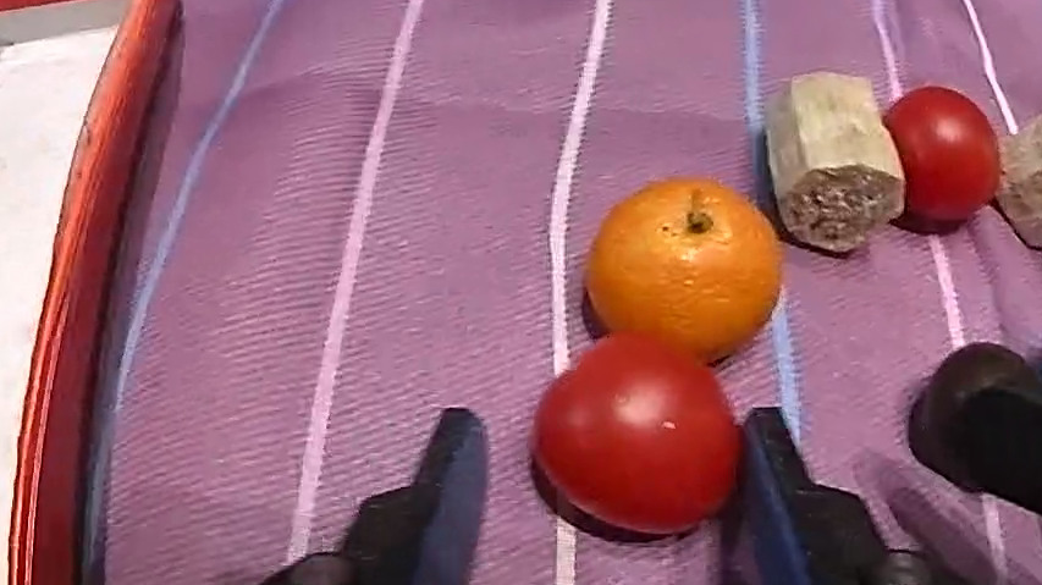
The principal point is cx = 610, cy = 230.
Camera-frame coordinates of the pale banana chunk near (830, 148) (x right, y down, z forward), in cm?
4.5, -1.7, 14.9
